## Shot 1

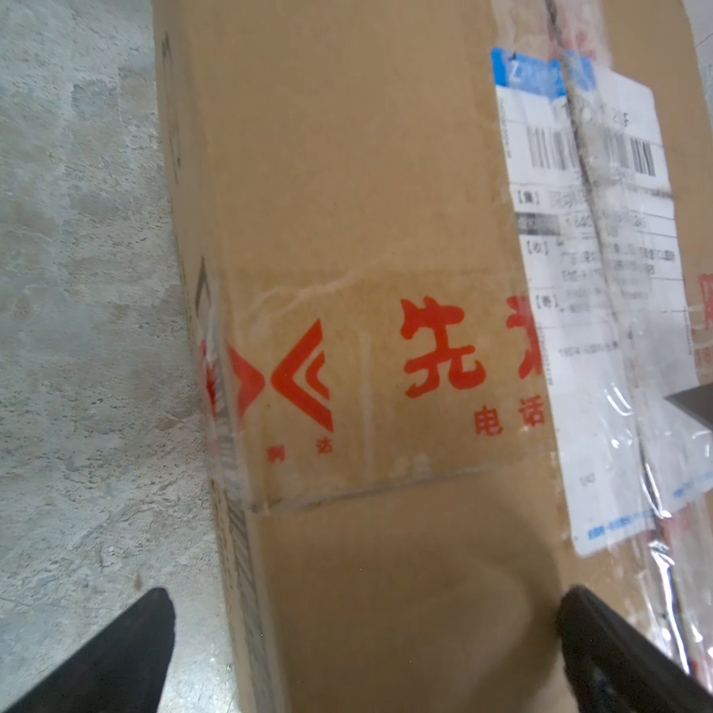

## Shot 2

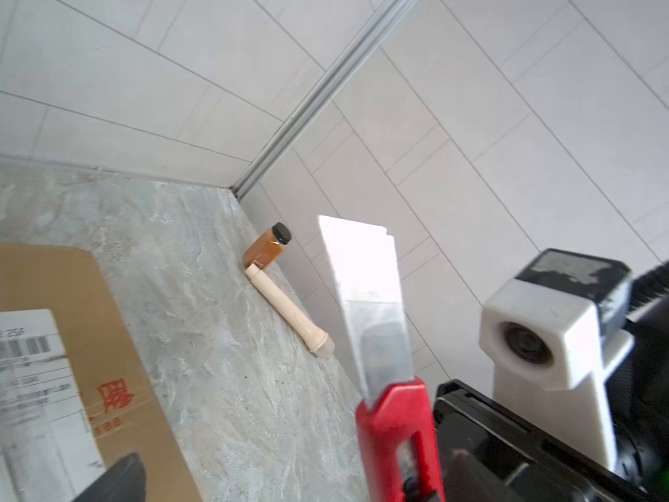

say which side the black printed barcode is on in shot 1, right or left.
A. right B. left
A
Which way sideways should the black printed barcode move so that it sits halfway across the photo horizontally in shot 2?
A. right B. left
A
